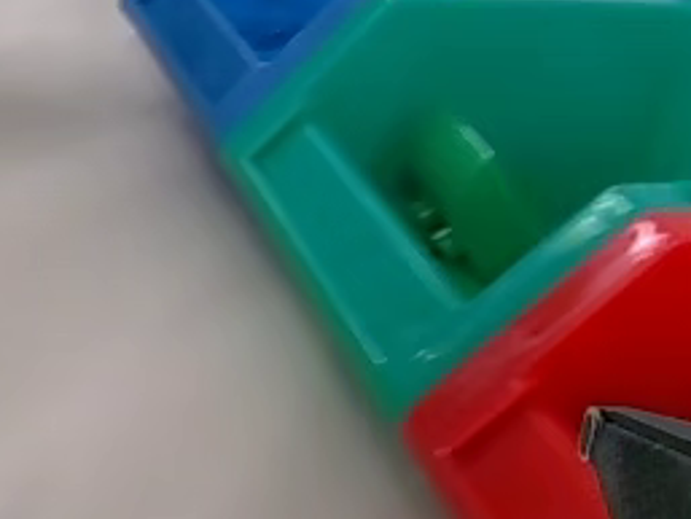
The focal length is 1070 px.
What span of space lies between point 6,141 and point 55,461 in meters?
0.153

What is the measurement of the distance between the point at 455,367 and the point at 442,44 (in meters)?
0.122

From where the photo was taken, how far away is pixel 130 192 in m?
0.335

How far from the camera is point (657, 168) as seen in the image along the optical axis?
0.374 m

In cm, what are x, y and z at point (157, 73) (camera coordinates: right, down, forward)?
(-7.3, -7.2, 41.5)

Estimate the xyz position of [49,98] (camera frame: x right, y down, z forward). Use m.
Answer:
(-0.107, -0.059, 0.380)

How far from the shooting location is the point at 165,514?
22.5 centimetres

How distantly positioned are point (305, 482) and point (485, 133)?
0.142m

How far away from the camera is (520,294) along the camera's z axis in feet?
0.741

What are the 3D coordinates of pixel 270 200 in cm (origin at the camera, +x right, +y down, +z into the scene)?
(-2.1, -1.6, 29.3)

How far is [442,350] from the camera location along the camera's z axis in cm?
23.4

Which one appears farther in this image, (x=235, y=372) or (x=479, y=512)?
(x=235, y=372)

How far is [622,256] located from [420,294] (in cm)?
4.9

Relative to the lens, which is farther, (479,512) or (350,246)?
(350,246)

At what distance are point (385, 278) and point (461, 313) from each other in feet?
0.096

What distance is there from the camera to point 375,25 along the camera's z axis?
301 millimetres

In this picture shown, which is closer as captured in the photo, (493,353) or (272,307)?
(493,353)

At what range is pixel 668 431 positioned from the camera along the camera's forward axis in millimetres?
95

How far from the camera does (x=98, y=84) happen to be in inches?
15.69

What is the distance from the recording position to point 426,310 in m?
0.245

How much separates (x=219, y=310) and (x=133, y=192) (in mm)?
66
